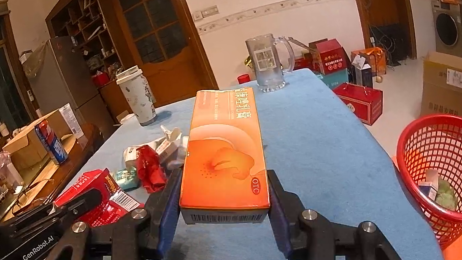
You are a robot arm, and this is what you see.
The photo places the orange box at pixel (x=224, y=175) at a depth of 106 millimeters.
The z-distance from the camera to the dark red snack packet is 324 millimeters.
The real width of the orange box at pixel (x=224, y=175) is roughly 44 millimeters.
